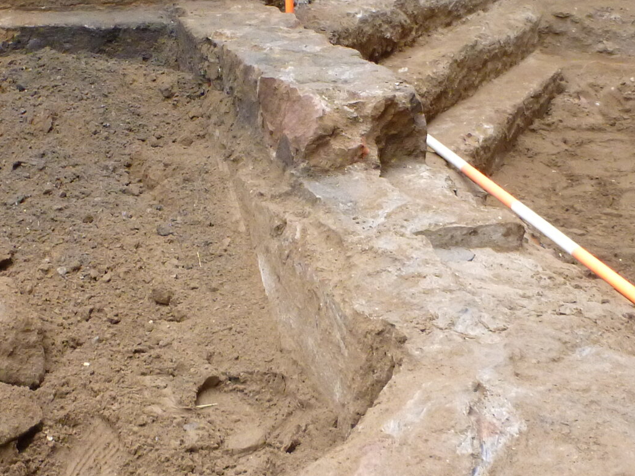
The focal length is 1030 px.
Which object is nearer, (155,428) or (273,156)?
(155,428)

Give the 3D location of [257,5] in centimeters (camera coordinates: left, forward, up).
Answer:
(20, 338, 77)

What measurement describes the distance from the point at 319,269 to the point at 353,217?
20 cm

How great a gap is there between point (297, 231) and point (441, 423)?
0.74 m

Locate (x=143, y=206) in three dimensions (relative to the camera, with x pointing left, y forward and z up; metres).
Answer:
(0.44, 2.62, 0.08)

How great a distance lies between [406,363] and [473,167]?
180 centimetres

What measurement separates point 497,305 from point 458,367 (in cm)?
24

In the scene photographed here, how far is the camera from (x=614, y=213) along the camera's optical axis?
3.75 metres

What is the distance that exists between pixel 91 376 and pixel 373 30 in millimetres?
2002

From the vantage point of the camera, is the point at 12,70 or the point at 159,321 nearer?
the point at 159,321

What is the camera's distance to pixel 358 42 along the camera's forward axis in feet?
11.8

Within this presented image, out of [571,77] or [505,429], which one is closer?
[505,429]

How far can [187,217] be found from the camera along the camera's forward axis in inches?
103

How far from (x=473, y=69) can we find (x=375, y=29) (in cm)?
60

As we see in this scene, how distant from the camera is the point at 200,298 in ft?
7.81

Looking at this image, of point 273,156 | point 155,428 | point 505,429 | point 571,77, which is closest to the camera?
point 505,429

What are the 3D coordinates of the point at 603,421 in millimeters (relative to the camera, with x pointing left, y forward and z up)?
(-415, 1619, -266)

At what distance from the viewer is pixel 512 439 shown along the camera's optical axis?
5.21 feet

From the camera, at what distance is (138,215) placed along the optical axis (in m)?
2.58

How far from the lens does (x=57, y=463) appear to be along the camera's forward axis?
188 cm

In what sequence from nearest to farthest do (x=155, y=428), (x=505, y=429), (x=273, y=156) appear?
(x=505, y=429)
(x=155, y=428)
(x=273, y=156)

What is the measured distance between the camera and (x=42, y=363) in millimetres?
2012

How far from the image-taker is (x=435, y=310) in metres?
1.91
